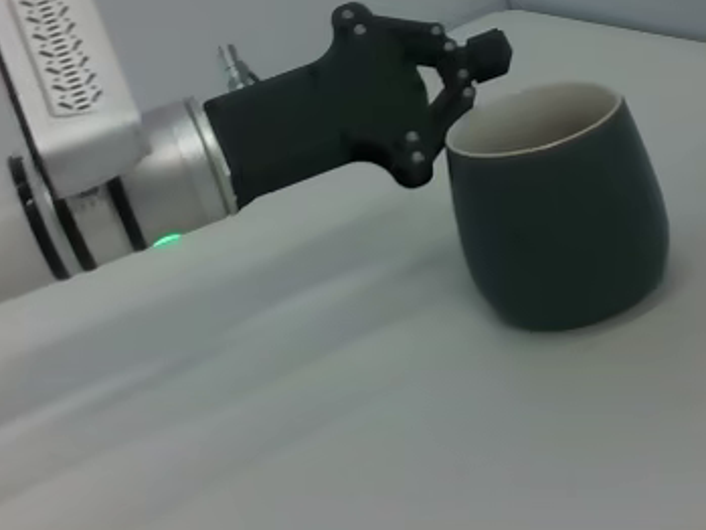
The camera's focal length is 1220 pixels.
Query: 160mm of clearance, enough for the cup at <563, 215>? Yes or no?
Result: yes
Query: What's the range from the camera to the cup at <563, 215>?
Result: about 50.6cm
